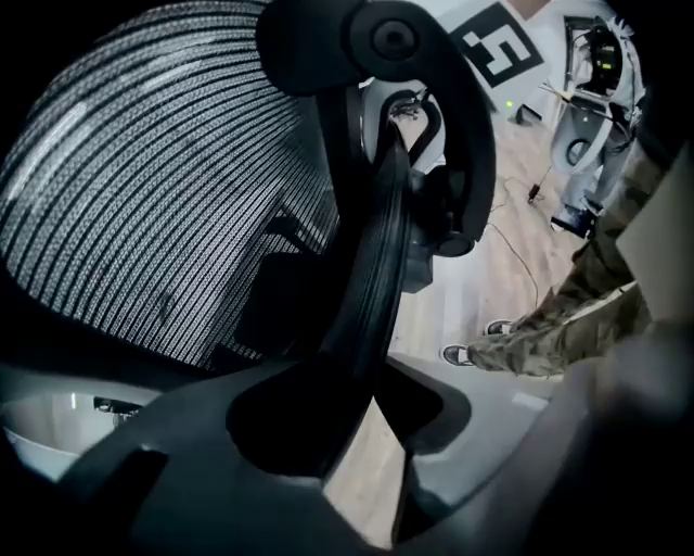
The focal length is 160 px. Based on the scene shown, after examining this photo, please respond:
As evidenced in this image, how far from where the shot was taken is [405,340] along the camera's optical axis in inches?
33.50

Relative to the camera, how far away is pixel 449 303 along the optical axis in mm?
838

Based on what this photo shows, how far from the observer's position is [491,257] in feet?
2.72

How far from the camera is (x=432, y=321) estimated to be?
2.743ft

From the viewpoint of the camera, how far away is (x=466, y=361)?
0.68 metres

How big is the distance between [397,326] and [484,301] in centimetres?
52.3

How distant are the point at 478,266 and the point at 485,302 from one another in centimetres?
22.9

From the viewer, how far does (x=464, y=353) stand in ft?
2.29

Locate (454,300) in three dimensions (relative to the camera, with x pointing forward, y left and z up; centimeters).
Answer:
(83.1, -61.7, -13.8)

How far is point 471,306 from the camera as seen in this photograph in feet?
2.56

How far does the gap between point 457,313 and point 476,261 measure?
36.5 cm

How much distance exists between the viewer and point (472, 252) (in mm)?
896

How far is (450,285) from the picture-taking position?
0.88 meters

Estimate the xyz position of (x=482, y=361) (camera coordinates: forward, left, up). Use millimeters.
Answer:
(580, -626, -394)

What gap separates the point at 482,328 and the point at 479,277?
30.2 cm

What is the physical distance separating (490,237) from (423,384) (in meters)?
1.28

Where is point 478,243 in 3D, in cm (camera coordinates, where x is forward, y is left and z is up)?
(89.8, -87.0, 21.3)
